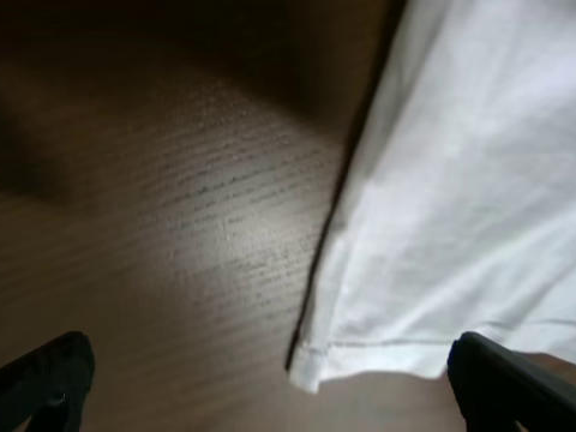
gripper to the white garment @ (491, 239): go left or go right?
Right.
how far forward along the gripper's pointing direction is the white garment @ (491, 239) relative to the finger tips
7.3cm.
